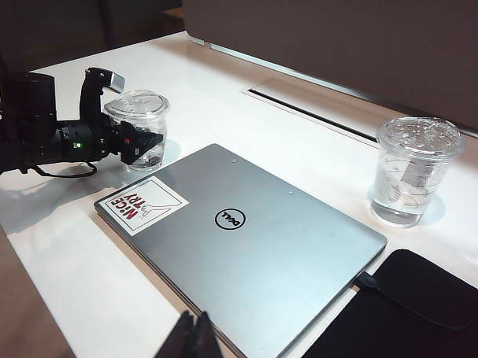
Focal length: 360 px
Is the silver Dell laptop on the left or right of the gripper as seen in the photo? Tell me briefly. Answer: Right, judging by the image.
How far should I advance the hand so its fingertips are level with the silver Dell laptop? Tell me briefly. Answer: Approx. 27.0 centimeters.
